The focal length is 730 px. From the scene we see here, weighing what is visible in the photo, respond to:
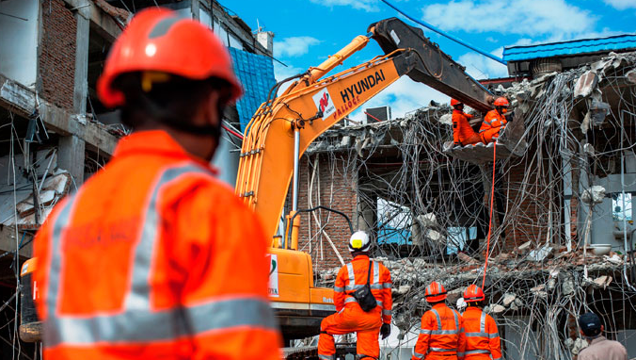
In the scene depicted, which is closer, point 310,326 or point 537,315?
point 310,326

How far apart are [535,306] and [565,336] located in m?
0.81

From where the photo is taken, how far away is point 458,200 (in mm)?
19109

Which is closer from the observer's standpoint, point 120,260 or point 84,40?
point 120,260

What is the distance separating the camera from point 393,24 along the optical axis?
10812 mm

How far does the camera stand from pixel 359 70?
414 inches

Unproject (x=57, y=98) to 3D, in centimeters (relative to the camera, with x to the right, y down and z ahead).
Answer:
(-615, -192, 1725)

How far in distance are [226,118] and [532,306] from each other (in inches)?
410

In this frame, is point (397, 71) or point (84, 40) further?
point (84, 40)

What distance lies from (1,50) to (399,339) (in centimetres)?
1127

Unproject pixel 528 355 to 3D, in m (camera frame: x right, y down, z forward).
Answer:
(4.30, 3.59, 14.98)

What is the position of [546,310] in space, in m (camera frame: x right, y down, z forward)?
(4.60, 2.63, 14.76)

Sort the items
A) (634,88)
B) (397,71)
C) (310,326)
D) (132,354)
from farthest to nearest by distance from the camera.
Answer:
(634,88) → (397,71) → (310,326) → (132,354)

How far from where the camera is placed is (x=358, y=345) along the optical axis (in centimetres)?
873

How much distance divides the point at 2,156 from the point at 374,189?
9.14m

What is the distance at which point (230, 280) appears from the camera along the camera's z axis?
1566mm

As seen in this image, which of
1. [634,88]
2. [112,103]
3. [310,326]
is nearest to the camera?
[112,103]

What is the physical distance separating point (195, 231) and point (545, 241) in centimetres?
1558

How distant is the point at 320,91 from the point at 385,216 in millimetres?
8671

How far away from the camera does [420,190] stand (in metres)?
18.0

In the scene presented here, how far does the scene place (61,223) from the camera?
1.83 meters

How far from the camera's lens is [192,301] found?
158 cm

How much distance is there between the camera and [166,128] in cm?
182
